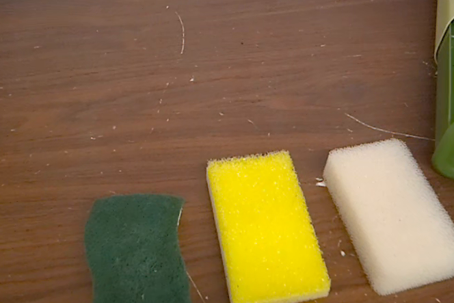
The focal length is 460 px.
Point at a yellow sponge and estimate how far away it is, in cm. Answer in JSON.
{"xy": [273, 260], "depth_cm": 32.6}
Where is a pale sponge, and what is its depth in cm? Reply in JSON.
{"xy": [409, 243], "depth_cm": 33.7}
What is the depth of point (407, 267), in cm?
32.9
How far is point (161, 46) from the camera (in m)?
0.488
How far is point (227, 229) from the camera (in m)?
0.339
